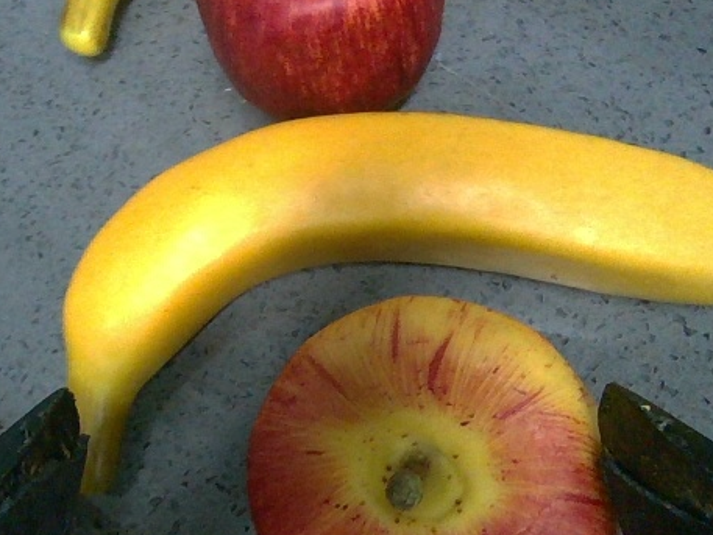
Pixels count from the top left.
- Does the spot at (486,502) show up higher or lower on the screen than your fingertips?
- lower
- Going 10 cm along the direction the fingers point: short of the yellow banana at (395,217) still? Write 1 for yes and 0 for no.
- 0
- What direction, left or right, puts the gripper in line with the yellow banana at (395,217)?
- right
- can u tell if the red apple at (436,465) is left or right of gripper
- right
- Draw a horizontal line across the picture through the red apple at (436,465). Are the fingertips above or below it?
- above
